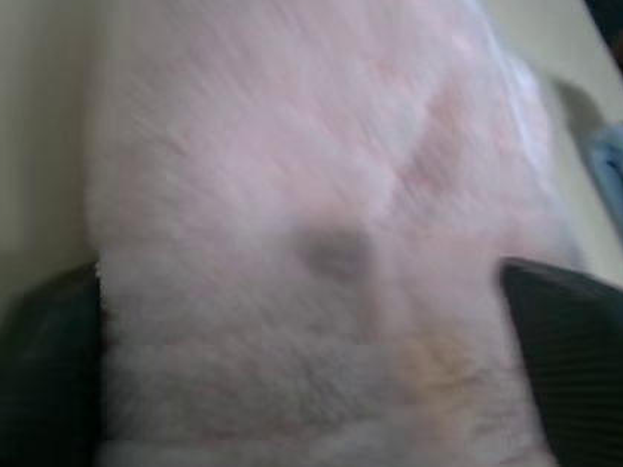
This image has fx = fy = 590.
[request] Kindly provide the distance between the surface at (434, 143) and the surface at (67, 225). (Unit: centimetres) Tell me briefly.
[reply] Roughly 8.2 centimetres.
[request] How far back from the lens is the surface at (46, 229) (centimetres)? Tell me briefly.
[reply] Somewhere near 8.1 centimetres.
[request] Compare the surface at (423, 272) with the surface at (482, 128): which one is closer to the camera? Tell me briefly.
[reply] Should be the surface at (423, 272).
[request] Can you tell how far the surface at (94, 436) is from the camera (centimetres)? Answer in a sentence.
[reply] The depth is 7.3 centimetres.
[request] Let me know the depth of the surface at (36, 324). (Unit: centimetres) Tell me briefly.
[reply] Estimated at 7.3 centimetres.
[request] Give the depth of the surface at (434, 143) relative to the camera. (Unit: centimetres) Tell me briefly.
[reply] 13.2 centimetres, roughly.
